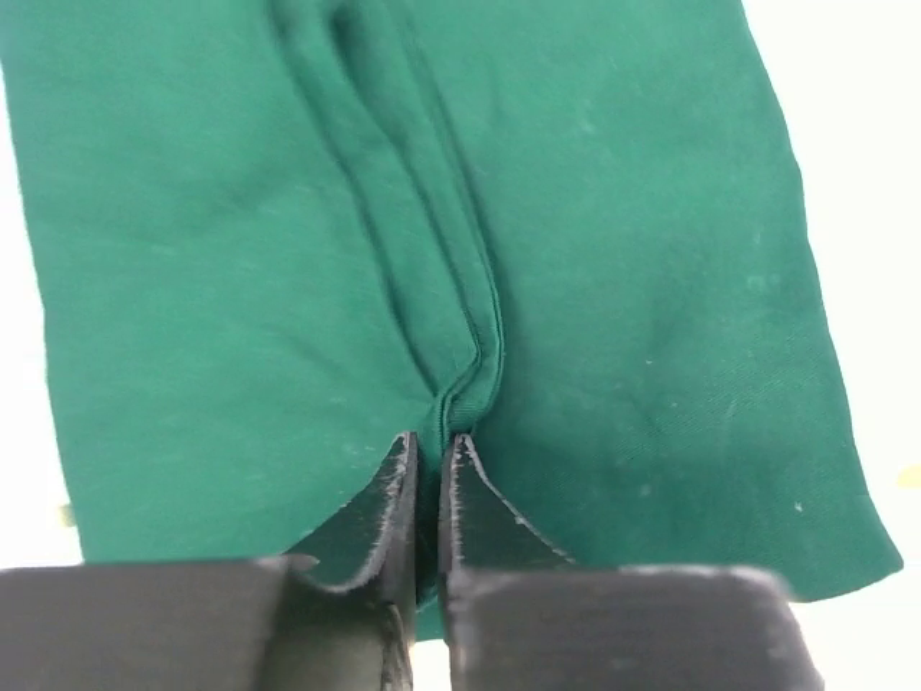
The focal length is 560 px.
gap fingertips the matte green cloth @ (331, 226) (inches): 3
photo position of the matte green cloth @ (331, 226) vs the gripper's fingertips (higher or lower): higher
